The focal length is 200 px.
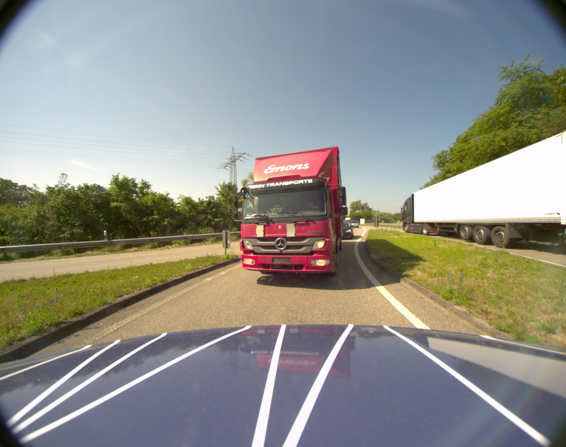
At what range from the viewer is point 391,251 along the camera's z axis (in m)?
8.69

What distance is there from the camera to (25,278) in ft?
22.5

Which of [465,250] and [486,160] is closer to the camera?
[465,250]

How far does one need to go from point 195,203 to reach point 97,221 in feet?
28.1

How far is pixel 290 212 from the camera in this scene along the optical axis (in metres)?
5.78

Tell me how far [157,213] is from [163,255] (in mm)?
9944

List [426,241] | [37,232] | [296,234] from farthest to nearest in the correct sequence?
[37,232] > [426,241] > [296,234]

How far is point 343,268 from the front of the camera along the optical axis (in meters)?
6.87

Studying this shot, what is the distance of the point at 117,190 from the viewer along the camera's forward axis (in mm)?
16349

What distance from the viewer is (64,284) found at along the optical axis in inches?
221

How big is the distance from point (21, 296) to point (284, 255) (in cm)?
614

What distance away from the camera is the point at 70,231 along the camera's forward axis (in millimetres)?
14877

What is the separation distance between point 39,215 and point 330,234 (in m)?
22.2

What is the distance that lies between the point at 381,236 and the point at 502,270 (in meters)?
10.9

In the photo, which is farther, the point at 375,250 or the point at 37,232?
the point at 37,232

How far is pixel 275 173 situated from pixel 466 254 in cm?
810

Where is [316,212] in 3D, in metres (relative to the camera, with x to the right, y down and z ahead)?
(0.86, -0.36, 5.25)

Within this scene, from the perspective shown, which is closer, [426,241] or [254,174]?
[254,174]

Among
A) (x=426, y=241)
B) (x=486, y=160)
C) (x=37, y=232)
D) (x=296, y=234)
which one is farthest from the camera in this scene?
(x=486, y=160)

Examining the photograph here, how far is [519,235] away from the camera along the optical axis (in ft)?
26.0

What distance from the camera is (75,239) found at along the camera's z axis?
16.8 m

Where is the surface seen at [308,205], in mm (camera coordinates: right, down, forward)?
(650, -518, 5214)

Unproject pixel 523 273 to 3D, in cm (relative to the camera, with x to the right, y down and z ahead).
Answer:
(600, 119, 498)
